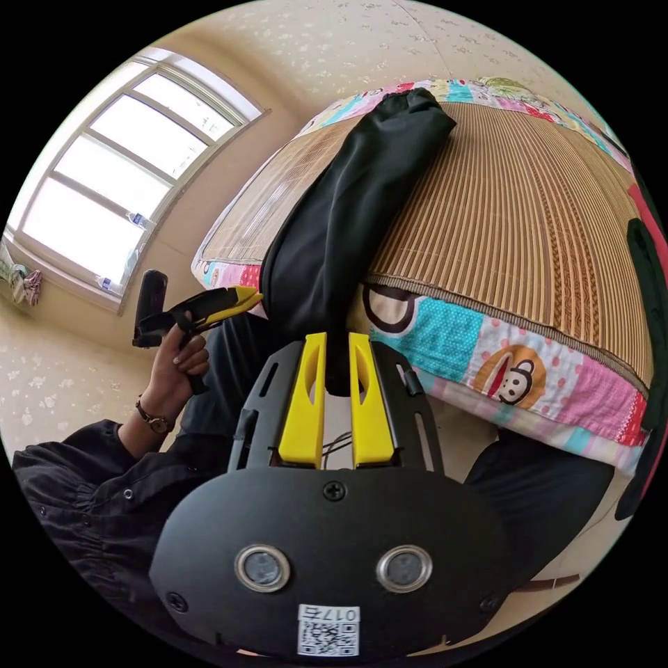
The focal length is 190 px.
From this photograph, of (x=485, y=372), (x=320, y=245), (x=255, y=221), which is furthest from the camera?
(x=255, y=221)

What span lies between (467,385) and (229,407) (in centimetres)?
34.1

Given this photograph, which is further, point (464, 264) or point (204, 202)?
point (204, 202)

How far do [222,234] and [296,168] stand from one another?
0.361m

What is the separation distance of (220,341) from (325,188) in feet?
1.169

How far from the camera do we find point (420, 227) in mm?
193

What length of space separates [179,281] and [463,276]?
4.767 feet

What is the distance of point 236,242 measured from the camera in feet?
1.589

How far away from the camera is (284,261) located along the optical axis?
0.921ft

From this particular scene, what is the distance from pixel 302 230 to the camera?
0.288m

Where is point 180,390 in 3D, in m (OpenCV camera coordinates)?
(-0.213, 0.071, 0.220)

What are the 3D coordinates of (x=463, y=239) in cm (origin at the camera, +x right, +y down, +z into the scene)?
(14.4, -10.9, 16.6)

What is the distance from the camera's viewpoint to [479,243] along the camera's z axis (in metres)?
0.157

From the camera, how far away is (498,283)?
13.9cm

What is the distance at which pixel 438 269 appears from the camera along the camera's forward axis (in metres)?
0.171

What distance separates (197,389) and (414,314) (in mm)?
292

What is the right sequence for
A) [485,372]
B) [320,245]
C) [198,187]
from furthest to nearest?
1. [198,187]
2. [320,245]
3. [485,372]

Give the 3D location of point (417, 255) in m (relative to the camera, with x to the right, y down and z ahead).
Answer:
(0.092, -0.090, 0.185)

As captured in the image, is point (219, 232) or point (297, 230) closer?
point (297, 230)

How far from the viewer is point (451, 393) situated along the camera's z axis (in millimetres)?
175

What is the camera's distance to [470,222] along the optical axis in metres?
0.166

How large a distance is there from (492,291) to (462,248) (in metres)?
0.058

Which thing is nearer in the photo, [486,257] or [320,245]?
[486,257]
